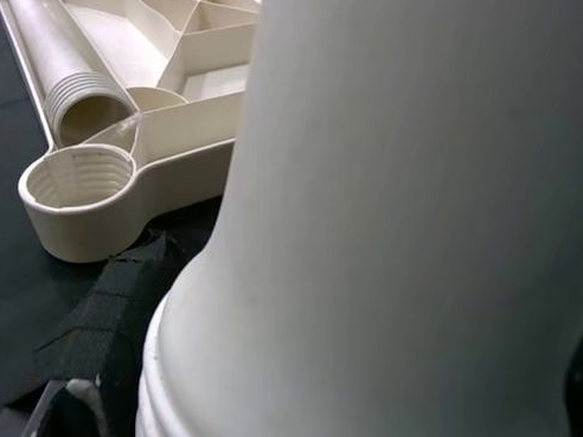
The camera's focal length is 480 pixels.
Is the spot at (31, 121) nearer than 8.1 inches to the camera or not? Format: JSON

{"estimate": false}

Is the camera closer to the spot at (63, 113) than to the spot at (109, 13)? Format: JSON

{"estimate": true}

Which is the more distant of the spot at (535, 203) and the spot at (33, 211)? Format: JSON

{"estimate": "spot at (33, 211)"}

